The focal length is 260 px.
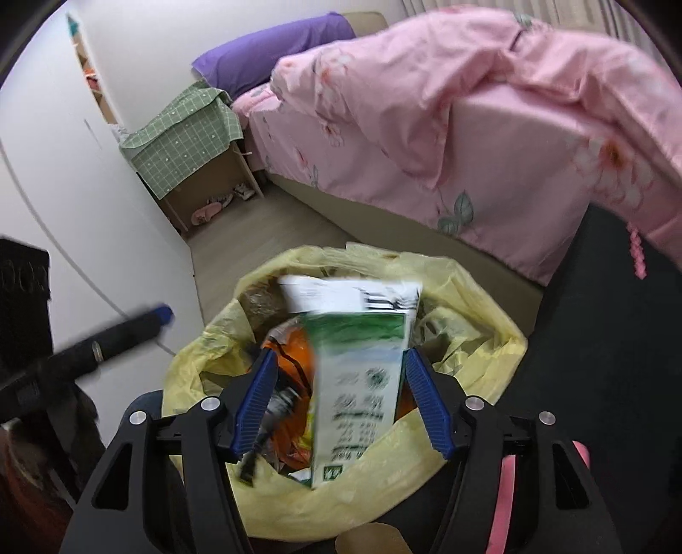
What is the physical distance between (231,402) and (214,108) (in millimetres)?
1479

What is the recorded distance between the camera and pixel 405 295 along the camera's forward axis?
170mm

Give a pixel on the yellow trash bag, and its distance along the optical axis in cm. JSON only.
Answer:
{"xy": [478, 345], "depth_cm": 14.4}

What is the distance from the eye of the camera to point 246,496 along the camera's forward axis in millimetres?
112

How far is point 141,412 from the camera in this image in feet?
0.20

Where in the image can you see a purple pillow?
[273,56]

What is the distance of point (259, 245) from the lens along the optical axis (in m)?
1.20

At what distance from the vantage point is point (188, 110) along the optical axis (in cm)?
95.3

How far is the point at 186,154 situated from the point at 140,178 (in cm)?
30.0

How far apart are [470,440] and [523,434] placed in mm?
22

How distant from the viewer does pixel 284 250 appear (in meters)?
1.11

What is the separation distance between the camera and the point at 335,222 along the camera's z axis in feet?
3.35

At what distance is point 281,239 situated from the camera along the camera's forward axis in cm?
116.4

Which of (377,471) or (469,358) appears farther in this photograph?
(469,358)

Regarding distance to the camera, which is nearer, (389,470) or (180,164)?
(389,470)

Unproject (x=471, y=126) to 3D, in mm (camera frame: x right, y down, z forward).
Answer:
(174, -214, 274)

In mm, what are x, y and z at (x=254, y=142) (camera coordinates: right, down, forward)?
(-462, -767, 1201)

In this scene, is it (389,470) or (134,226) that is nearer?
(389,470)

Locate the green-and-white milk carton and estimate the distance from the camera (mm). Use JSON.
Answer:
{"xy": [362, 384], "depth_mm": 153}

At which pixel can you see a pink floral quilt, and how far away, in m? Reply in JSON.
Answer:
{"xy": [448, 107], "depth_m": 0.275}

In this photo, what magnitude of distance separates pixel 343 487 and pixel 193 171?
1.54 m
